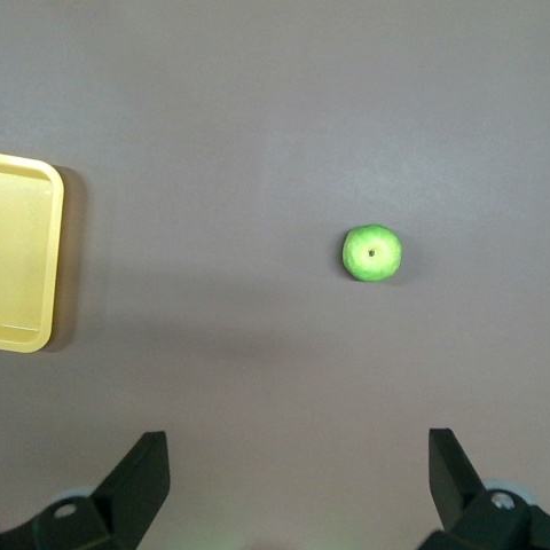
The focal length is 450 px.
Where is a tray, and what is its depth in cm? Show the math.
Position in the image: (10, 195)
Edge pixels: (10, 156), (10, 350)
Size in the image = 350 - 156 = 194 px
Actual size ~ 26.2 cm
Distance = focal length * actual size / size in the image = 450 * 26.2 / 194 = 60.8 cm
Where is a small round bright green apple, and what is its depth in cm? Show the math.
Position in the image: (372, 246)
Edge pixels: (343, 253), (401, 253)
Size in the image = 401 - 343 = 58 px
Actual size ~ 7.5 cm
Distance = focal length * actual size / size in the image = 450 * 7.5 / 58 = 58.2 cm
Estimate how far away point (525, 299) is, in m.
0.641
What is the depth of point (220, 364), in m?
0.645
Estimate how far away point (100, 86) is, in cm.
59.5
